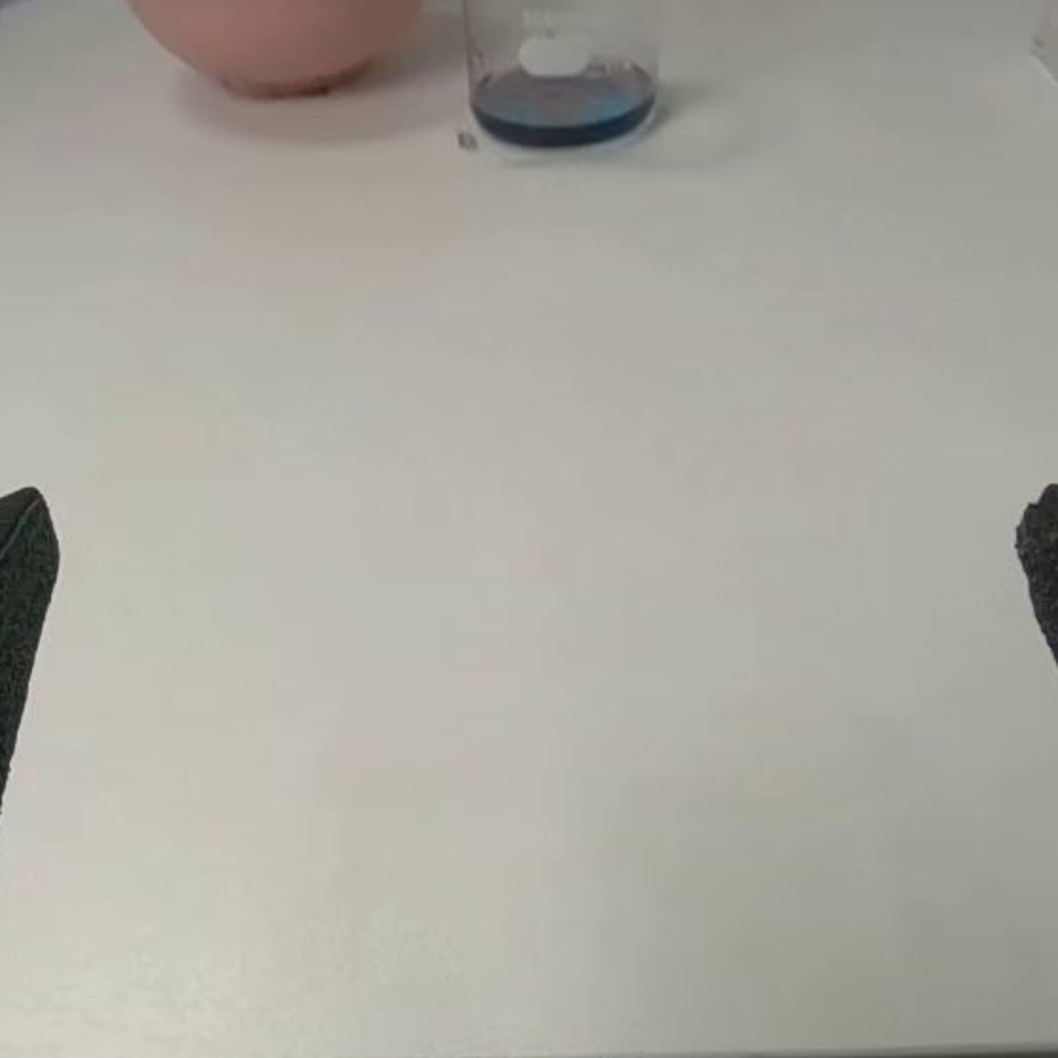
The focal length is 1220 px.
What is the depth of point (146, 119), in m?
0.515
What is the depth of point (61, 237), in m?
0.451
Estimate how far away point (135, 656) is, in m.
0.299
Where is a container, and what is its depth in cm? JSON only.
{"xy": [541, 36], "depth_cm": 44.5}
